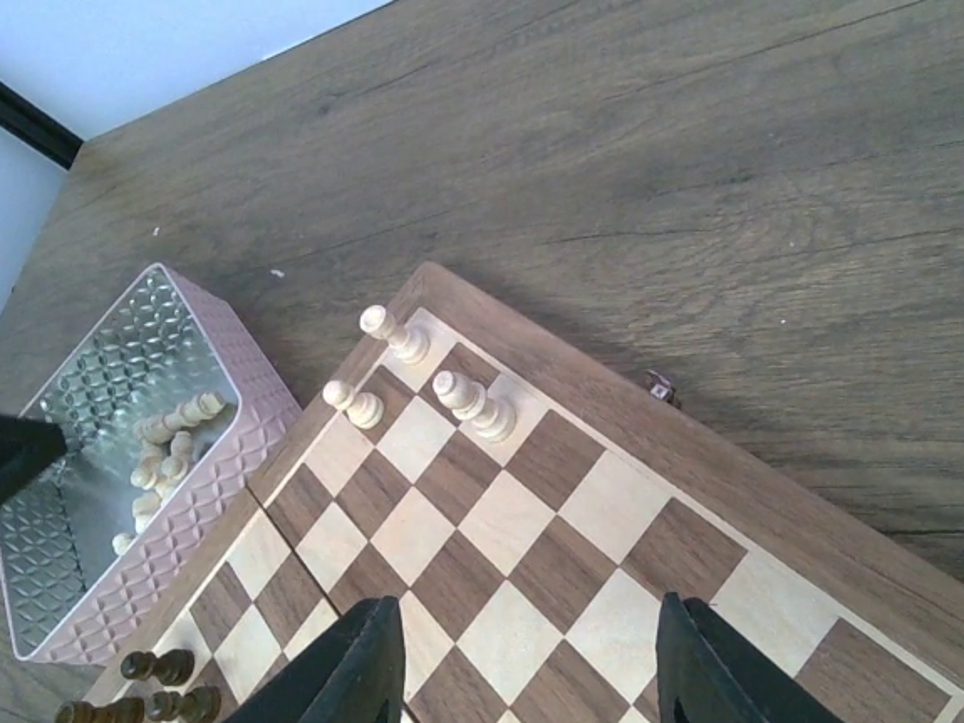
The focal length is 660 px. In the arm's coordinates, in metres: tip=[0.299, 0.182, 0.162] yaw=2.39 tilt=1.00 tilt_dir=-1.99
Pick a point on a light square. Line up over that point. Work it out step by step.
Light square: pixel (508, 641)
Spot straight below the gripper: (736, 698)
Offset right in the picture ≈ -0.070 m
Offset up in the picture ≈ 0.019 m
Picture right, in the arm's axes = (cos(yaw), sin(yaw)) = (cos(2.39), sin(2.39)) = (-0.731, 0.683)
Picture up, in the arm's axes = (-sin(yaw), cos(yaw)) = (-0.683, -0.731)
Move = offset right × picture right + offset up × picture up = -0.070 × (-0.731, 0.683) + 0.019 × (-0.683, -0.731) = (0.038, -0.062) m
Target = tip + move = (0.299, 0.182) + (0.038, -0.062) = (0.337, 0.120) m
Distance to move = √(0.038² + (-0.062)²) = 0.073 m
Lined up before the move (within 0.02 m)? 0.073 ≥ 0.02, so no
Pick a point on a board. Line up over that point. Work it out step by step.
Board: pixel (527, 552)
Spot straight below the gripper: (736, 698)
Offset right in the picture ≈ -0.063 m
Offset up in the picture ≈ 0.050 m
Picture right, in the arm's axes = (cos(yaw), sin(yaw)) = (cos(2.39), sin(2.39)) = (-0.731, 0.683)
Picture up, in the arm's axes = (-sin(yaw), cos(yaw)) = (-0.683, -0.731)
Move = offset right × picture right + offset up × picture up = -0.063 × (-0.731, 0.683) + 0.050 × (-0.683, -0.731) = (0.012, -0.080) m
Target = tip + move = (0.299, 0.182) + (0.012, -0.080) = (0.311, 0.102) m
Distance to move = √(0.012² + (-0.080)²) = 0.081 m
Lined up before the move (within 0.02 m)? 0.081 ≥ 0.02, so no
